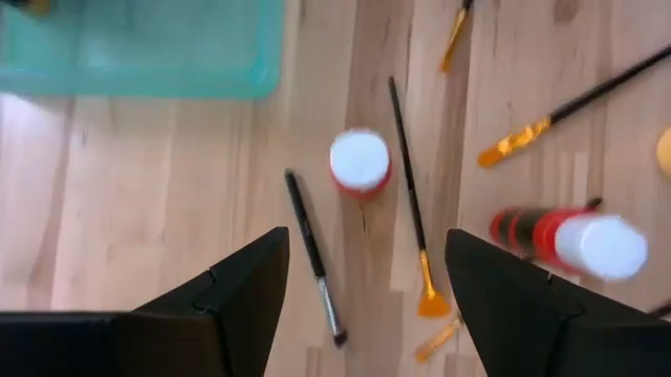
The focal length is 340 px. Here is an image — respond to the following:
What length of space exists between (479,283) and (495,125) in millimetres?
199

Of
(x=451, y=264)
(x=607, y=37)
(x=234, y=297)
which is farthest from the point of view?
(x=607, y=37)

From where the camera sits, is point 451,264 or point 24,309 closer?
point 451,264

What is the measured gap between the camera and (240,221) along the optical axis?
26.3 cm

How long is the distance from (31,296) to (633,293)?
46.0 cm

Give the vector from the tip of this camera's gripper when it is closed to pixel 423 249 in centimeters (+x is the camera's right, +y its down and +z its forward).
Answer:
(5.2, 2.4, 14.0)

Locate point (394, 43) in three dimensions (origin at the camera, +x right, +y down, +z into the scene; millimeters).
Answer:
(43, -114, 260)

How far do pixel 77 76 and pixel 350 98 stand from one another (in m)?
0.228

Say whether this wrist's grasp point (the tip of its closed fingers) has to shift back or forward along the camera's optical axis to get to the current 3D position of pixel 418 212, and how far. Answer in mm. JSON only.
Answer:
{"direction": "forward", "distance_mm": 143}

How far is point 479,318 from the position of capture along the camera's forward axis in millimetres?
86

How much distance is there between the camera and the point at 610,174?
0.796 ft

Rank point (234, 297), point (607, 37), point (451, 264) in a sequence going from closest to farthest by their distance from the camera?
point (234, 297) < point (451, 264) < point (607, 37)

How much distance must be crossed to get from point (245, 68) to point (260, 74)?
13mm

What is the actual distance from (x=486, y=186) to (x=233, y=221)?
0.194 m

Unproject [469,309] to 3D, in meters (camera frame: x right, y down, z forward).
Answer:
(0.035, 0.032, 0.091)

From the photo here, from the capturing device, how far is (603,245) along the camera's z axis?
14.6cm

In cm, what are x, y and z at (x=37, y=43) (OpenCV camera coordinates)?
(-25.2, -12.4, 28.2)

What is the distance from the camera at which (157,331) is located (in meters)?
0.042

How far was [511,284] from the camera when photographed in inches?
2.85

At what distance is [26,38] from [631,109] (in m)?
0.481

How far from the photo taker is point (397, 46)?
26.0 centimetres

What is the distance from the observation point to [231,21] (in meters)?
0.271

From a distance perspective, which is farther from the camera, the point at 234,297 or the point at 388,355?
the point at 388,355

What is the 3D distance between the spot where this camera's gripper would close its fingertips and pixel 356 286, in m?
0.155

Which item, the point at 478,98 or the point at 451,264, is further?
the point at 478,98

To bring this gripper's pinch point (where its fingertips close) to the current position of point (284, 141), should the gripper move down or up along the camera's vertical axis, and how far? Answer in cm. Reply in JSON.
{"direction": "up", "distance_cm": 5.8}

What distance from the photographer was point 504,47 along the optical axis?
0.830 ft
